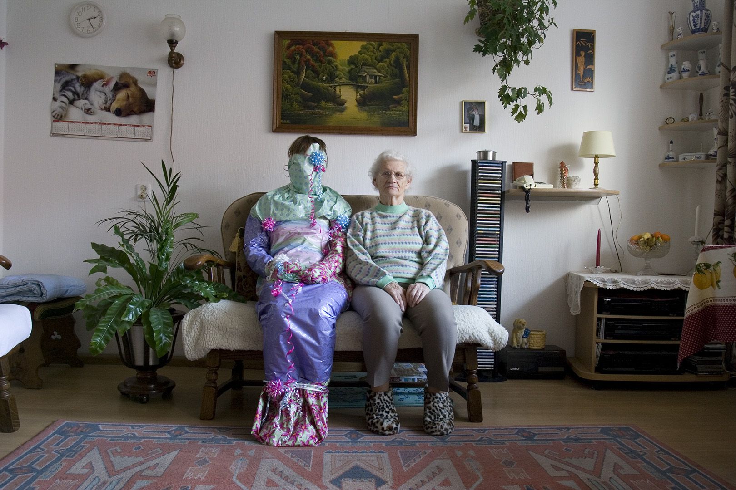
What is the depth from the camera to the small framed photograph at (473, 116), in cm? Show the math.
Edge pixels: (473, 100), (473, 133)
Real size across the view ≈ 19.2 cm
Size in the image = 133 - 100 = 33 px
Focal length ≈ 530 px
Distance from the camera = focal length · real size / size in the image = 530 · 19.2 / 33 = 308.4 cm
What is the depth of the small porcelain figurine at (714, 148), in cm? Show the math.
Edge pixels: (716, 129), (707, 159)
Real size across the view ≈ 17.7 cm
Size in the image = √((716 - 707)² + (159 - 129)²) = 31 px
Distance from the camera = focal length · real size / size in the image = 530 · 17.7 / 31 = 302.6 cm
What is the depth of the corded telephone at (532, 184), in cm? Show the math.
Edge pixels: (514, 180), (553, 185)
Real size across the view ≈ 22.4 cm
Size in the image = √((553 - 514)² + (185 - 180)²) = 39 px
Distance from the camera = focal length · real size / size in the image = 530 · 22.4 / 39 = 304.4 cm
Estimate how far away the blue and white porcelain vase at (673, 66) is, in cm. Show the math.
Edge pixels: (669, 52), (673, 81)
Real size across the view ≈ 17.1 cm
Size in the image = √((673 - 669)² + (81 - 52)²) = 29 px
Distance from the camera = focal length · real size / size in the image = 530 · 17.1 / 29 = 312.5 cm
